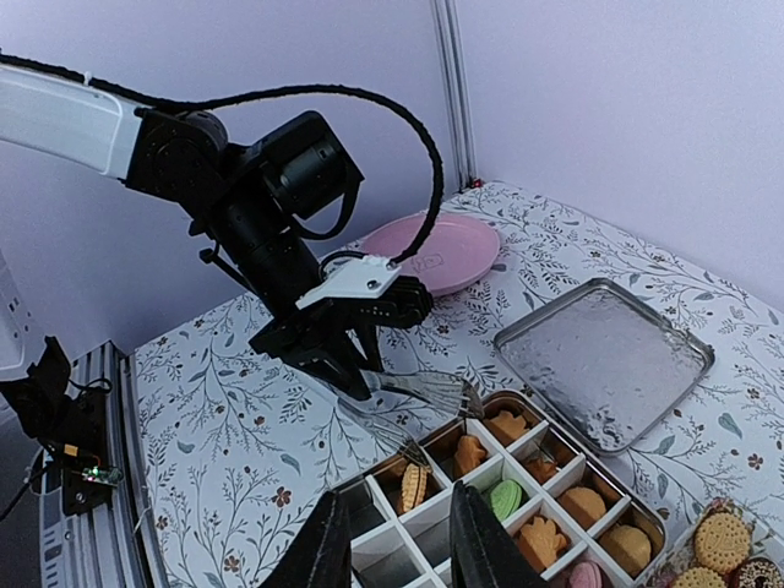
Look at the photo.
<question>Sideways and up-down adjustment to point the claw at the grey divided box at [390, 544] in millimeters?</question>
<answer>left by 3, down by 181</answer>
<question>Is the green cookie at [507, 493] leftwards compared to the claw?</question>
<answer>no</answer>
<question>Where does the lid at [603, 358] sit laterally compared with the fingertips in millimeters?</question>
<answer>right by 211</answer>
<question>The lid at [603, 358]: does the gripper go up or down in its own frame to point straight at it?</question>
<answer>down</answer>
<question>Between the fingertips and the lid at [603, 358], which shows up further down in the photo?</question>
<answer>the fingertips</answer>
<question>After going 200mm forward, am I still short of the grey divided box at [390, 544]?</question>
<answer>no</answer>
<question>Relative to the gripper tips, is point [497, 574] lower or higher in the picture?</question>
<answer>lower</answer>
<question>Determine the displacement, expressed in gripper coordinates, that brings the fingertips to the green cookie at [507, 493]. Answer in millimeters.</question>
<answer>right by 79, down by 152, forward by 115</answer>
